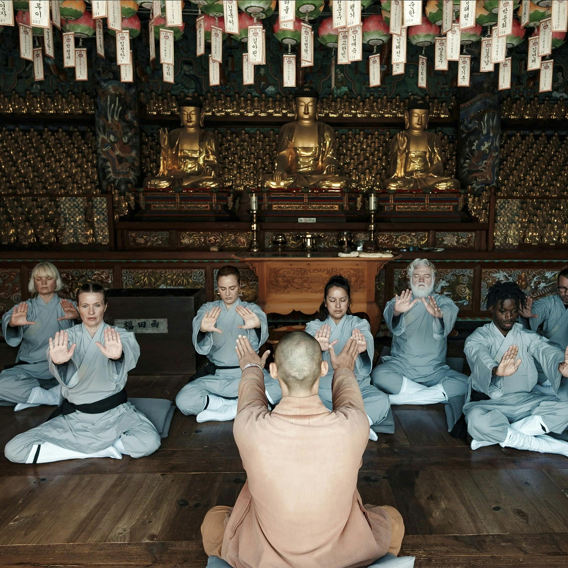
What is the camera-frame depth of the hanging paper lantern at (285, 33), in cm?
569.9
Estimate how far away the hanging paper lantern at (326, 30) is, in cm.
618.0
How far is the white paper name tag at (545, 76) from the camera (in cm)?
503.1
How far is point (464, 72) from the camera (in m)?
5.36
